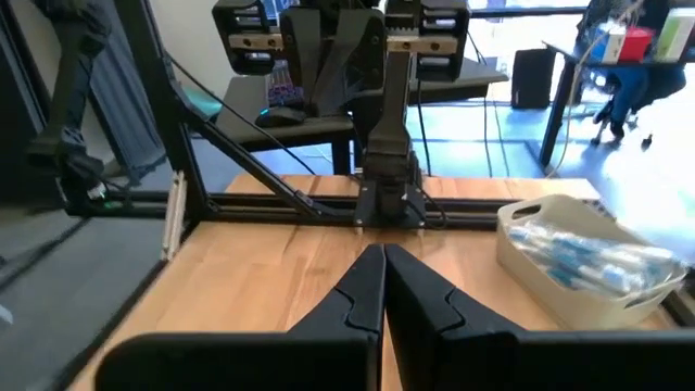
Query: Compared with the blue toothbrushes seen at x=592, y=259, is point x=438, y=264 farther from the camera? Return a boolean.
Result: True
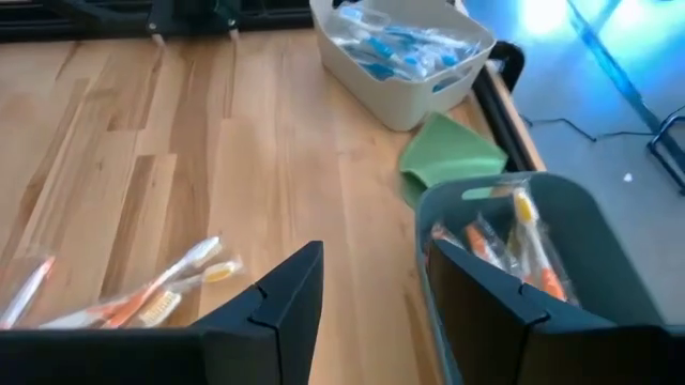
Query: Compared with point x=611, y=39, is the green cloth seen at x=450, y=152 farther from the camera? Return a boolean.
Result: False
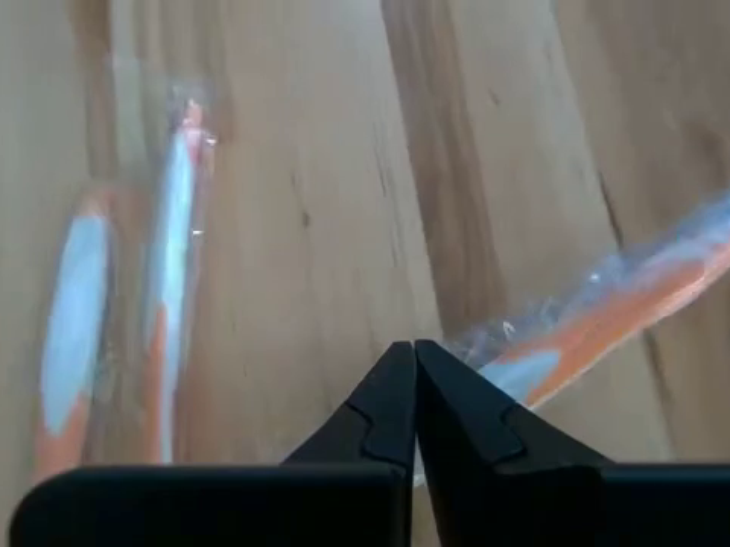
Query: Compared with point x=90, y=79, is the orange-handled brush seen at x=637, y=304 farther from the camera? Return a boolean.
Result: False
